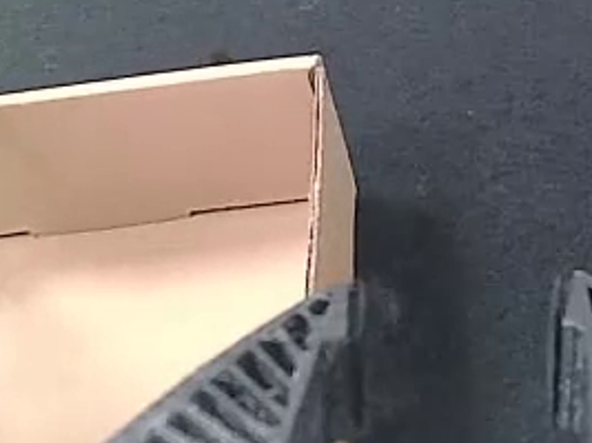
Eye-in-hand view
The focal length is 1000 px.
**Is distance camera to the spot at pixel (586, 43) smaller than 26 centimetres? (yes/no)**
no

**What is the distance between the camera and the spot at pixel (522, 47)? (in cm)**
32.9 centimetres

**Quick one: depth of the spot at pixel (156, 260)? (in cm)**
30.2 centimetres

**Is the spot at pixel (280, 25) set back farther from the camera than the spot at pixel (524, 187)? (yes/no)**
yes

